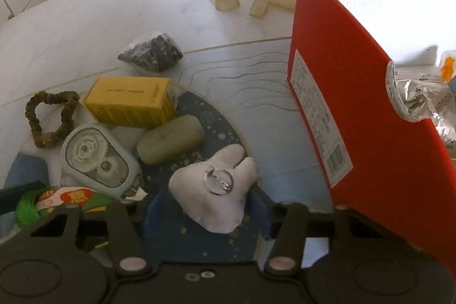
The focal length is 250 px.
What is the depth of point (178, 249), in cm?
15.5
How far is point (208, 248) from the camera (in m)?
0.154
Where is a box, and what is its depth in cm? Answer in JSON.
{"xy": [133, 102], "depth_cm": 18.4}
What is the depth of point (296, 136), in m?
0.190
